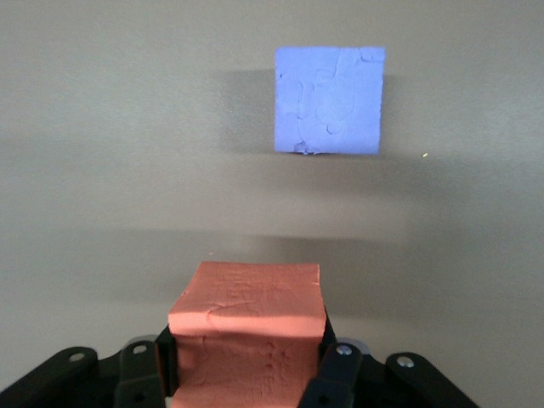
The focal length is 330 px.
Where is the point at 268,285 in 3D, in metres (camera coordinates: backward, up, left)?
(-0.149, -0.035, 0.003)

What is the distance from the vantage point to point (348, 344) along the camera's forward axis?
0.118m

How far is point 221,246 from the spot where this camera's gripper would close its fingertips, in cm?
11.2

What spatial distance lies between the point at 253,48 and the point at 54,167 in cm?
18.1

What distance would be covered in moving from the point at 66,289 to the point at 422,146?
0.313 meters

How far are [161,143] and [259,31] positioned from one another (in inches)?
4.33

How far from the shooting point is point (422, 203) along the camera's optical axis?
0.832ft

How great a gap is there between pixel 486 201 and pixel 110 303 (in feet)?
1.043

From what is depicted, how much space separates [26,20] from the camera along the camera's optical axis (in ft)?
0.784

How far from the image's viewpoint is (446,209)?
25.4 centimetres

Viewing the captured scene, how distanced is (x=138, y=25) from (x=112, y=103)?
0.059 metres

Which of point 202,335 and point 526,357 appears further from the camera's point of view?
point 526,357

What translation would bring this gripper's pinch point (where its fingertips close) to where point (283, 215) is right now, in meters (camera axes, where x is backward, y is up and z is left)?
(-0.095, 0.056, -0.017)

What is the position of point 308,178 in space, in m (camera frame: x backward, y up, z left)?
(-0.253, 0.023, -0.026)

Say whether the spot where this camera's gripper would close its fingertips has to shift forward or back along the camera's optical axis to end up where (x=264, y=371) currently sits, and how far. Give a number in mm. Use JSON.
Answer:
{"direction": "back", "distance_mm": 40}

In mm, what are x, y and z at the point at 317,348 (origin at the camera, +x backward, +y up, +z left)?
(-126, -54, -16)

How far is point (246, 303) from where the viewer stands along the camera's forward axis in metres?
0.132

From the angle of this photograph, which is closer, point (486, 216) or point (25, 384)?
point (25, 384)

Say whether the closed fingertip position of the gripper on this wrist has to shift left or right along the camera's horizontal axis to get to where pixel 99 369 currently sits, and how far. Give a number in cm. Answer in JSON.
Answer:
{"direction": "left", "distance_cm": 4.8}

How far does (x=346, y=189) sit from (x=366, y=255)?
0.056 meters

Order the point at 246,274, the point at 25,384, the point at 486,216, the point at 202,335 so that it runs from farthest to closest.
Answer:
the point at 486,216 > the point at 246,274 > the point at 202,335 > the point at 25,384

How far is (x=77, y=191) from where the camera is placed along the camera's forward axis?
0.263 m

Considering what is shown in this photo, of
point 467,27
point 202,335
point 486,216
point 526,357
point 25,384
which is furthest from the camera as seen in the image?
point 526,357

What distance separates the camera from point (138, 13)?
0.235 metres

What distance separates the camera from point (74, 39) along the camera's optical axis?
0.787ft

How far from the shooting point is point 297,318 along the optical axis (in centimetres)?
12.3
